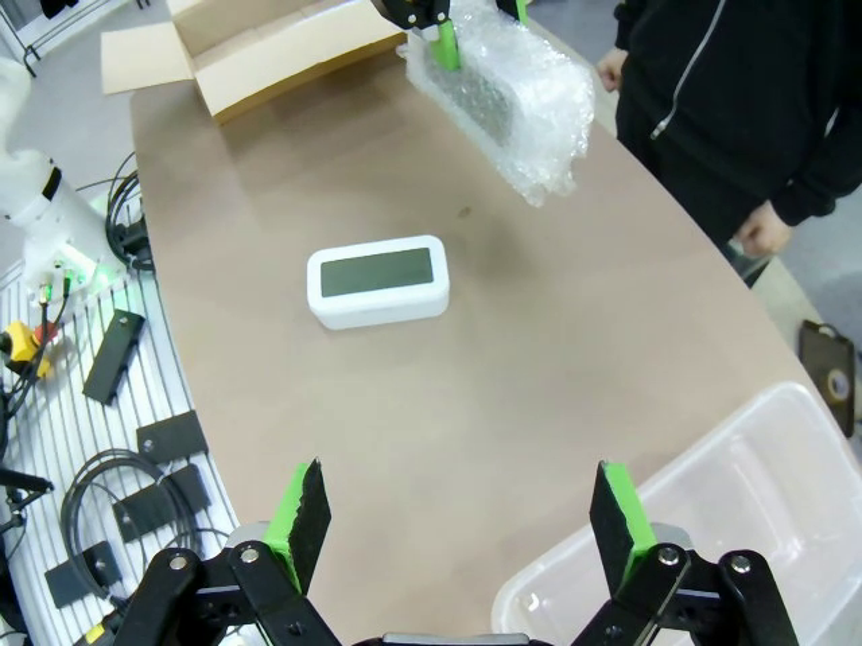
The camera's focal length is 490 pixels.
Prompt: What depth would a depth sensor at the camera report for the unwrapped clock in mm? Leave out the unit.
Response: 417

Prompt: Width across the unwrapped clock, please. Give it in mm. Leave out the unit.
Response: 73

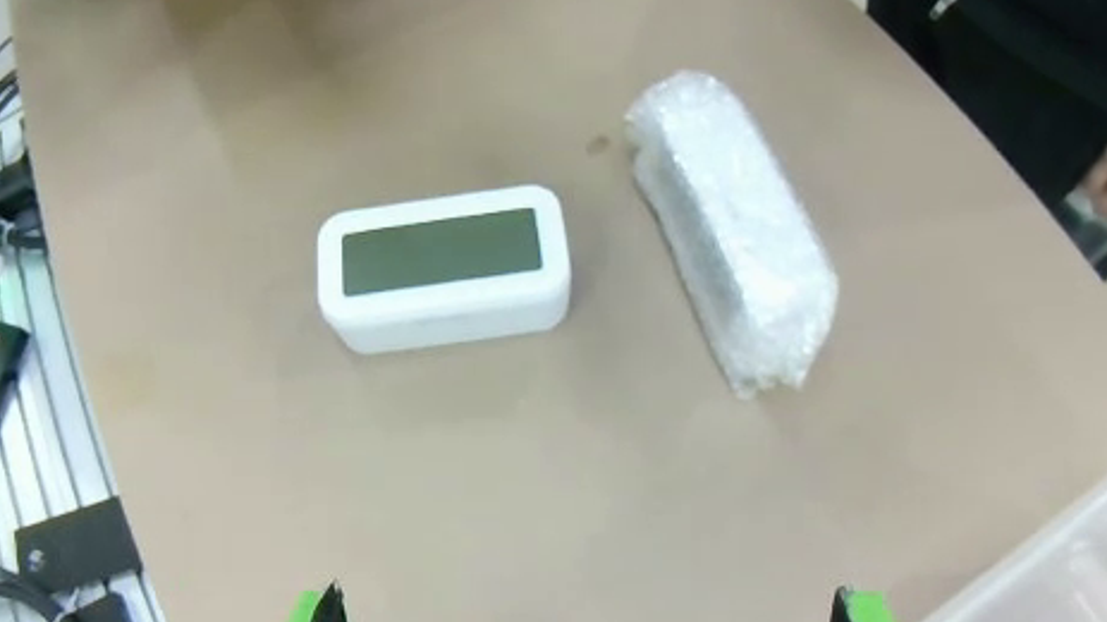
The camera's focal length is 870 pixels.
Prompt: What depth would a depth sensor at the camera report for the bare clock in mm? Leave out the unit.
Response: 418

Prompt: Width across the bare clock, please. Give it in mm. Leave out the unit.
Response: 71

